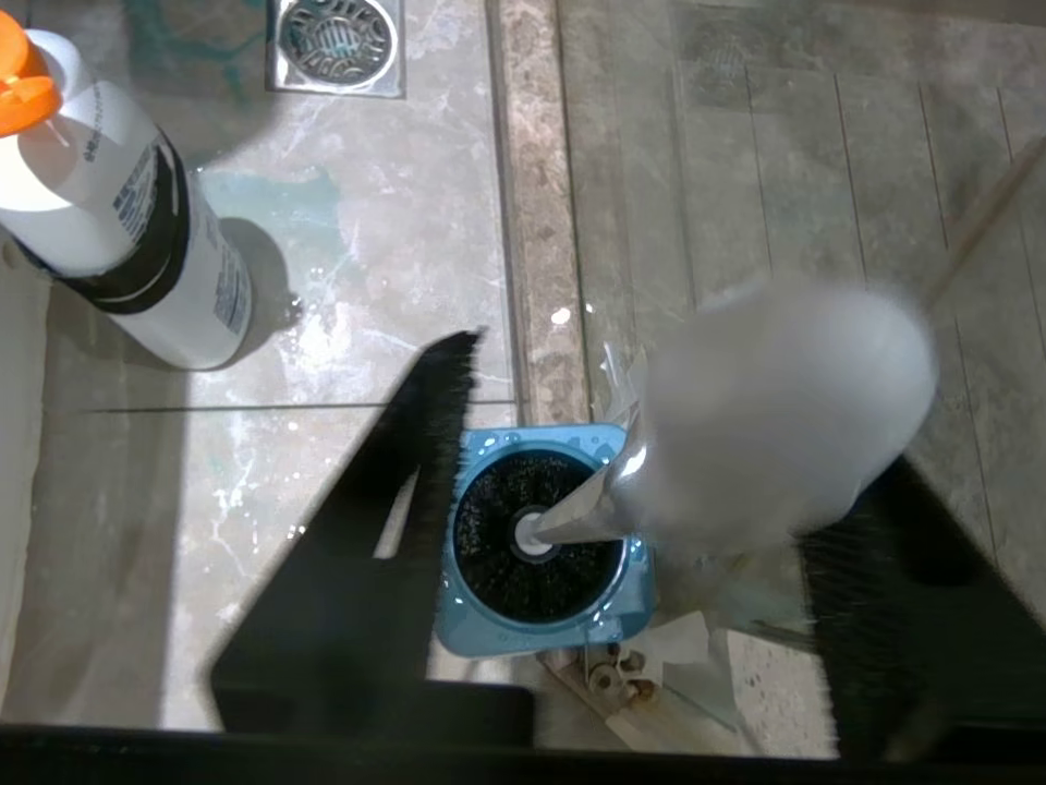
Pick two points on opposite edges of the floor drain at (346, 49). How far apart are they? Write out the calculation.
Actual size ≈ 10.1 cm
Edge pixels: (267, 49), (403, 49)
Apparent size = 403 - 267 = 136 px
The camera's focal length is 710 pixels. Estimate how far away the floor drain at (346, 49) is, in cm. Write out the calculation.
Distance from the camera = focal length · actual size / apparent size = 710 · 10.1 / 136 = 52.7 cm
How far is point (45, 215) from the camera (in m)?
0.260
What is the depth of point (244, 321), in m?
0.460
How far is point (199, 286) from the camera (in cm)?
37.5
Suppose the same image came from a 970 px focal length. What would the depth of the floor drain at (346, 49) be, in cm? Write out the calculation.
Distance from the camera = focal length · actual size / apparent size = 970 · 10.1 / 136 = 72.0 cm
